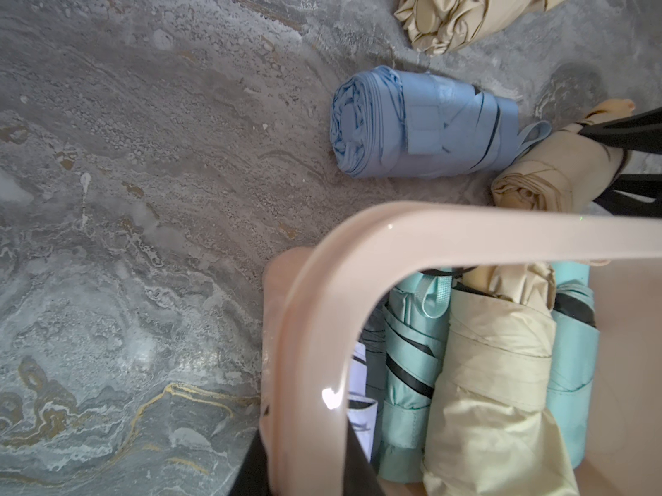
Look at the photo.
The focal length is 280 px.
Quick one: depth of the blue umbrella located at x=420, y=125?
Depth: 17.3 centimeters.
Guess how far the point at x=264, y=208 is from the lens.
Around 18.5 centimeters.
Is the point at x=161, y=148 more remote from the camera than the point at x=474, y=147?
no
